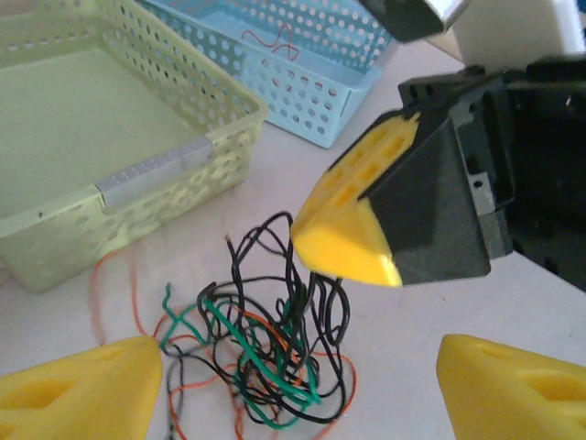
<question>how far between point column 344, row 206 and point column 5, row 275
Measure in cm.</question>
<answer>25.1</answer>
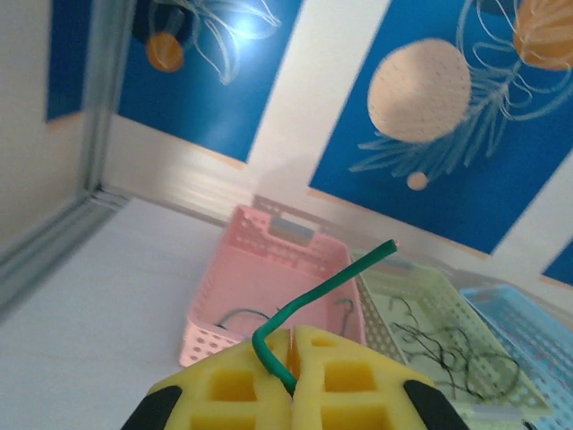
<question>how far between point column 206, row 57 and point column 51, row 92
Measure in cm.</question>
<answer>23.4</answer>
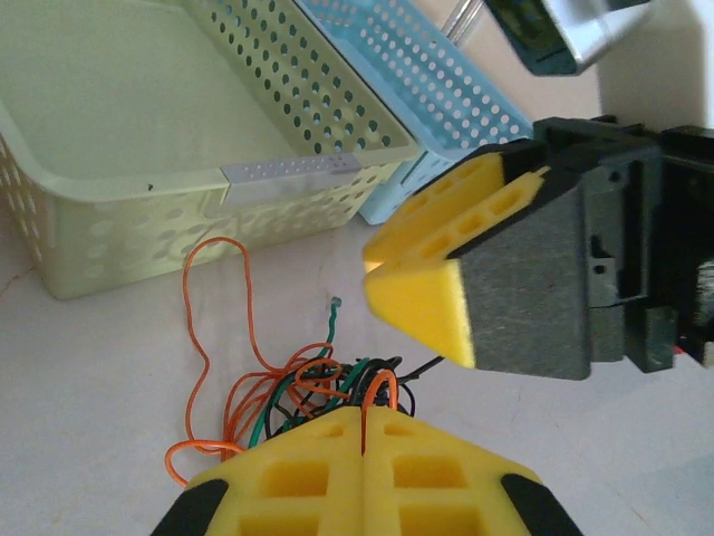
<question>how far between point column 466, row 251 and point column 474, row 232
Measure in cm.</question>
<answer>0.9</answer>
